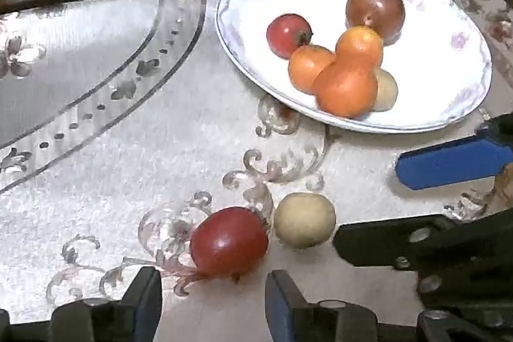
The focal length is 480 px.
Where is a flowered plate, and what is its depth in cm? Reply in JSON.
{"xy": [463, 81], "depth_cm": 27.1}
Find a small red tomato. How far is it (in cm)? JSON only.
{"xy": [288, 34], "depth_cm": 28.0}
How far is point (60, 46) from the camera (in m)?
0.307
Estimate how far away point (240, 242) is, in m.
0.203
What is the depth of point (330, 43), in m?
0.310
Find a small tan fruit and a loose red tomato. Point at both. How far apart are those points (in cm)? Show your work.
Small tan fruit: pixel (304, 219), depth ≈ 21.3 cm
Loose red tomato: pixel (230, 241), depth ≈ 20.2 cm
Gap in the image plane ≈ 3.5 cm
Depth gap = 21.3 - 20.2 = 1.1 cm
Total distance = sqrt(gap in the image plane^2 + depth gap^2) = sqrt(3.5^2 + 1.1^2) = 3.7 cm
